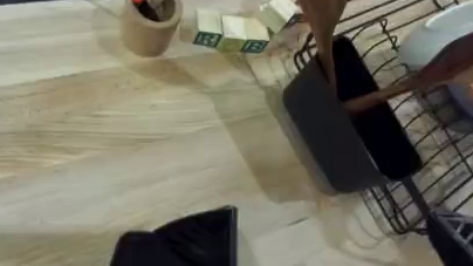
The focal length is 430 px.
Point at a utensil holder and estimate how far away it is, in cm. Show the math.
Position in the image: (145, 34)
Opposite edges: (121, 22), (176, 26)
Size in pixels = sqrt((176 - 121)**2 + (26 - 22)**2) = 55 px
Actual size ~ 5.8 cm
Depth = focal length * actual size / size in pixels = 430 * 5.8 / 55 = 45.3 cm
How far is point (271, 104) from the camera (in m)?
0.54
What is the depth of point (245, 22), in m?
0.52
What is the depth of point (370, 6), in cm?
64.9
